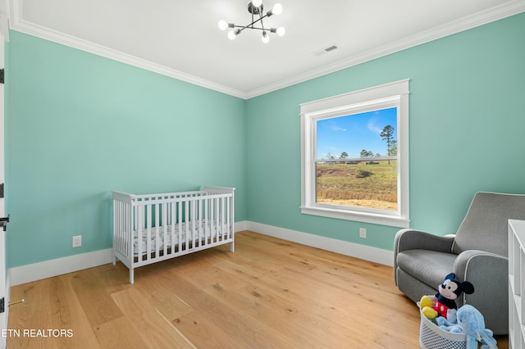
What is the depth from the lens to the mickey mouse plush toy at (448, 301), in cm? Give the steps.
Edges: (455, 274), (427, 318)
Actual span across the line of sight ≈ 30.4 cm
Span in pixels = sqrt((455 - 427)^2 + (318 - 274)^2) = 52 px
Focal length ≈ 240 px
Distance from the camera = focal length * actual span / span in pixels = 240 * 30.4 / 52 = 140.3 cm
